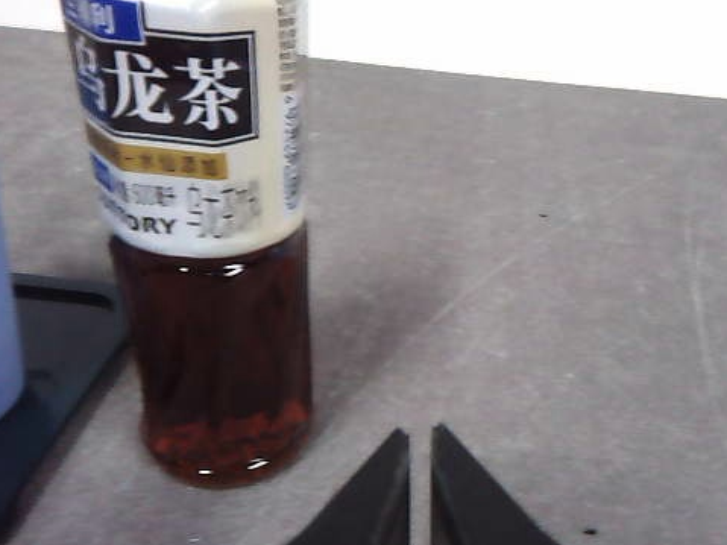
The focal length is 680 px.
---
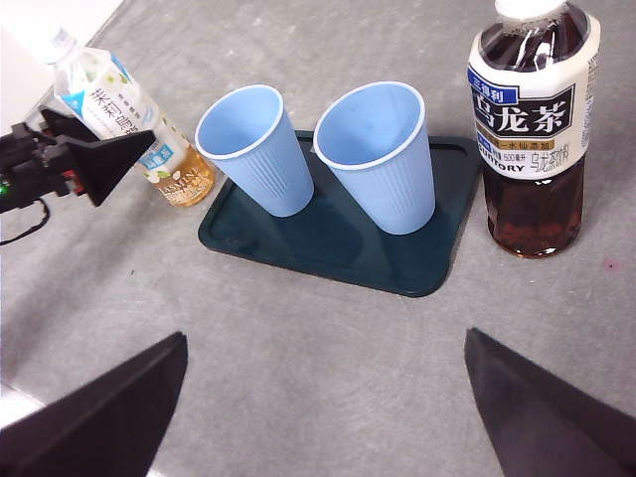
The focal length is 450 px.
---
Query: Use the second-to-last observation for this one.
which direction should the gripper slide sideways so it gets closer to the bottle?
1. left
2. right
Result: 1
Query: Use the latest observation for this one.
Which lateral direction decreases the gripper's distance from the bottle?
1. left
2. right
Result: 2
